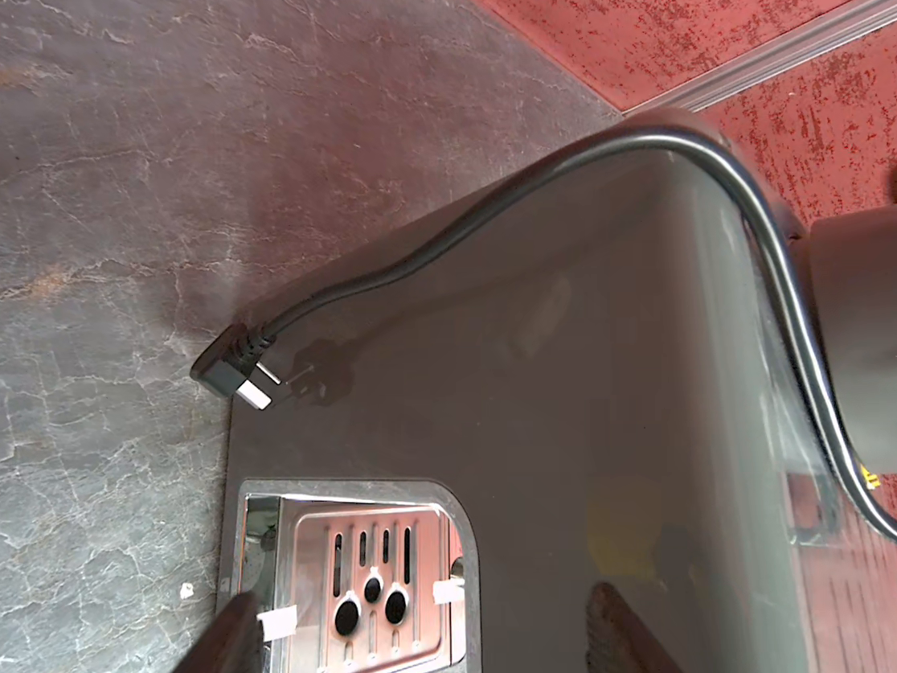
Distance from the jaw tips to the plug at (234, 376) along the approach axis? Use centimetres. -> Something like 15 centimetres.
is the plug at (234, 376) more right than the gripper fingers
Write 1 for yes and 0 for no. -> 0
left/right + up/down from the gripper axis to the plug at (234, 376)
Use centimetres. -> Go 9 centimetres left and 5 centimetres down.
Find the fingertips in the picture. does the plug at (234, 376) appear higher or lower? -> In the picture, the plug at (234, 376) appears higher than the fingertips.
